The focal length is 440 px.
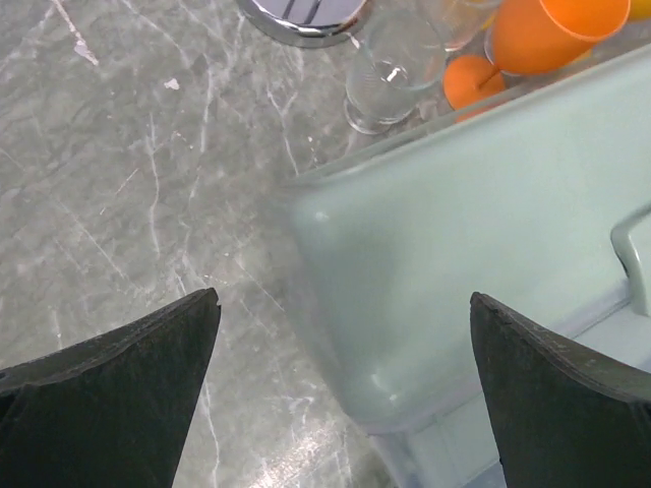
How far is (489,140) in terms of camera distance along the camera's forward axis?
21.2 centimetres

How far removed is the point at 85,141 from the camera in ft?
1.324

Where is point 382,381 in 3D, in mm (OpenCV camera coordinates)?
(26, 63, 197)

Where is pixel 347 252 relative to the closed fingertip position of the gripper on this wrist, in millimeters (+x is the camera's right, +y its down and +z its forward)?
(4, -15, 44)

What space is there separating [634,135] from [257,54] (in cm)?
33.9

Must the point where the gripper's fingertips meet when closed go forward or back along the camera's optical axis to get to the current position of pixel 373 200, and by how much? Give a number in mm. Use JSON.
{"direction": "forward", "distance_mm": 48}

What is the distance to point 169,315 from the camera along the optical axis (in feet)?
0.381

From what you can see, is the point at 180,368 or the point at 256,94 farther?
the point at 256,94

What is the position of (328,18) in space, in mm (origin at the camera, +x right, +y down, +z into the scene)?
(3, -222, 434)

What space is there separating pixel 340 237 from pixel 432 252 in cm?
4.6

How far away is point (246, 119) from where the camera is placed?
428 millimetres

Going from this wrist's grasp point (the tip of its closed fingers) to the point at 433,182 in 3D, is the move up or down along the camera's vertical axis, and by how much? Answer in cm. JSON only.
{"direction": "up", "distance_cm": 4.7}

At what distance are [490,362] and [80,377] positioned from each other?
0.098 metres

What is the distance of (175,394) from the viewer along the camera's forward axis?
0.119 m

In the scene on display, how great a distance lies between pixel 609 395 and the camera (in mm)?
63

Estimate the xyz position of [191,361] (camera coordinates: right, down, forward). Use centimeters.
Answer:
(-3.8, 3.4, 12.9)

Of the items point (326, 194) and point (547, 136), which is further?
point (547, 136)

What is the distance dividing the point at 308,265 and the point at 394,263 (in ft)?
0.127

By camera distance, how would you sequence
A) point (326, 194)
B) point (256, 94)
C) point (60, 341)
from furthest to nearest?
point (256, 94) → point (60, 341) → point (326, 194)

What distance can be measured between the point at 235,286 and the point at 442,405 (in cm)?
25.1

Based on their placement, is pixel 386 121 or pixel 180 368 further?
pixel 386 121

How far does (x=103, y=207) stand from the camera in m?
0.400

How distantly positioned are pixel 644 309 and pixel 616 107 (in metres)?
0.112

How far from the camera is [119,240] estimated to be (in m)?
0.399

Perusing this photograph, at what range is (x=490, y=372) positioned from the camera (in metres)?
0.120

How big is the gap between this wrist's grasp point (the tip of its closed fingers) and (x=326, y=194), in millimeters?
61

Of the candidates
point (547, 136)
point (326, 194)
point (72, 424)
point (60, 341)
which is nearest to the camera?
point (72, 424)
